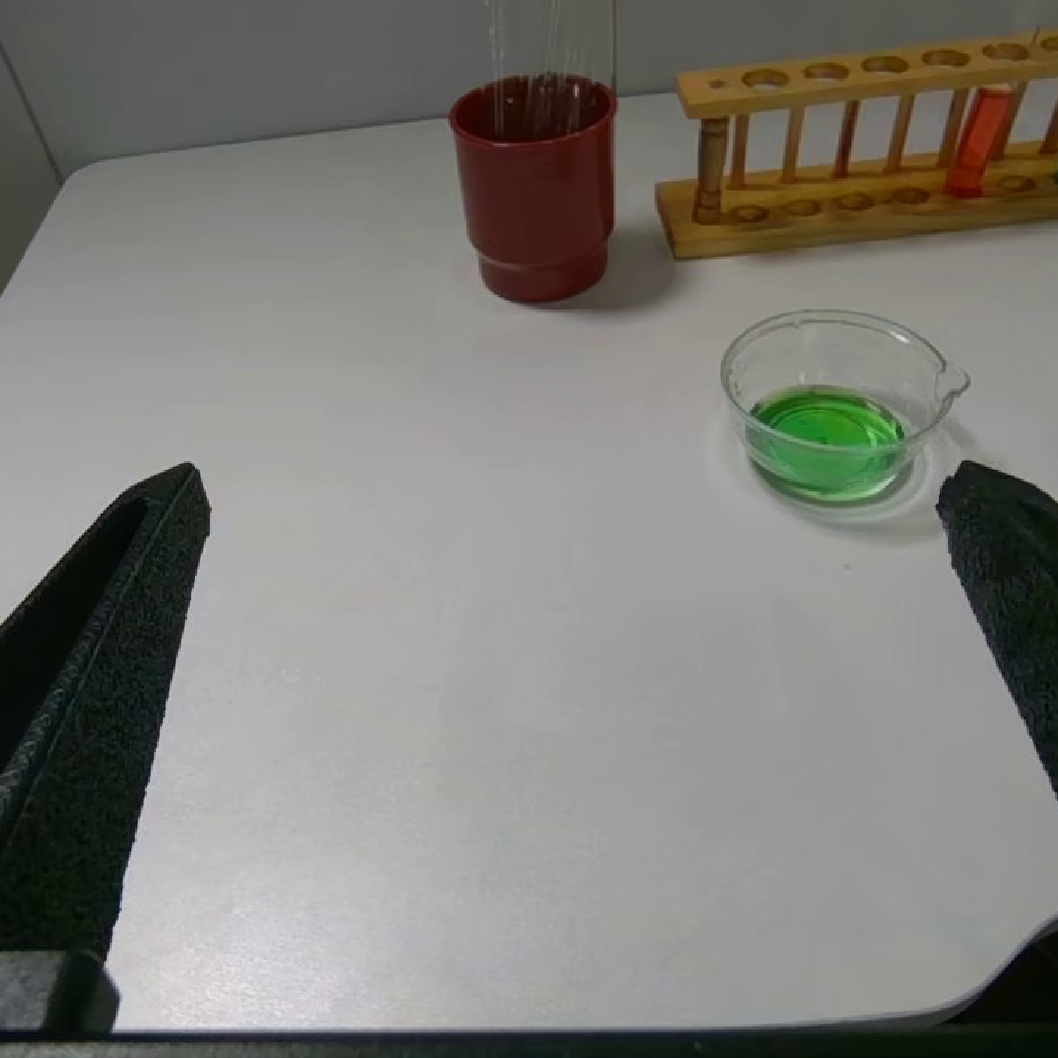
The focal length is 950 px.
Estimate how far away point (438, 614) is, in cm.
35.7
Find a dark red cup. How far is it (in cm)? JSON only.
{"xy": [548, 156], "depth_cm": 43.2}
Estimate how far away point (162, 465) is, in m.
0.436
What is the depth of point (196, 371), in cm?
48.8
